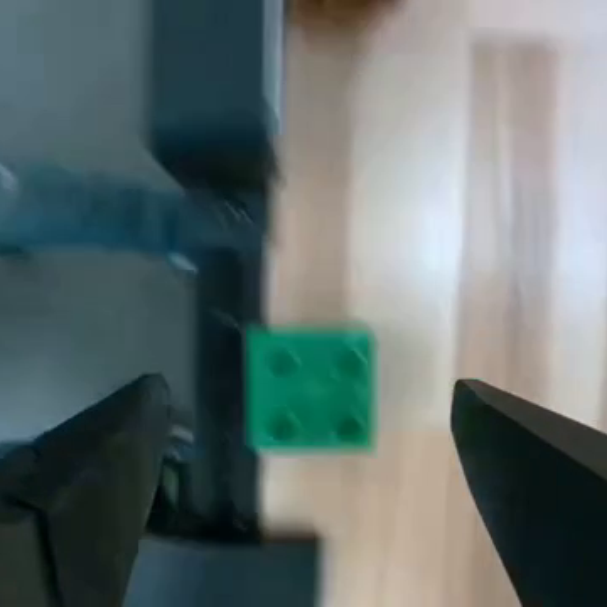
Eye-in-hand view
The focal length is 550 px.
Operator: Side offset from my fingertips to the dark frame bar?
A: right: 0.02 meters B: left: 0.02 meters
Robot: B
Operator: After going 0.04 meters forward, am I still short of the small green block?
A: No B: Yes
Robot: A
